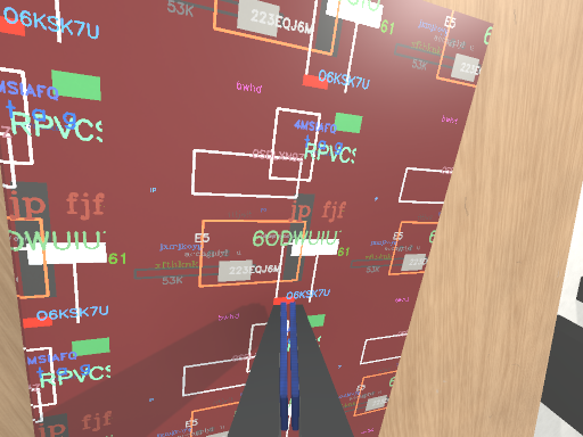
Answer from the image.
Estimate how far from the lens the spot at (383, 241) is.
The camera is 13.5 cm from the spot at (383, 241).

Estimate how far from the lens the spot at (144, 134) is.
The depth is 9.2 cm.

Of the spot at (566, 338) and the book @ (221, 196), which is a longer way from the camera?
The spot at (566, 338) lies farther out.

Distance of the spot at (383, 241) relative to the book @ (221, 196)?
6.8 cm or so.

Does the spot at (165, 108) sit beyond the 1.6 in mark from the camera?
yes

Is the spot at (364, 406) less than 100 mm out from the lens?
no

